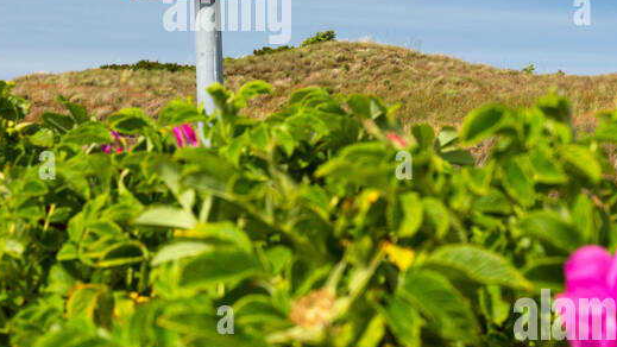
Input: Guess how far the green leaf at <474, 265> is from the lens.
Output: It's roughly 15.8 inches from the lens.
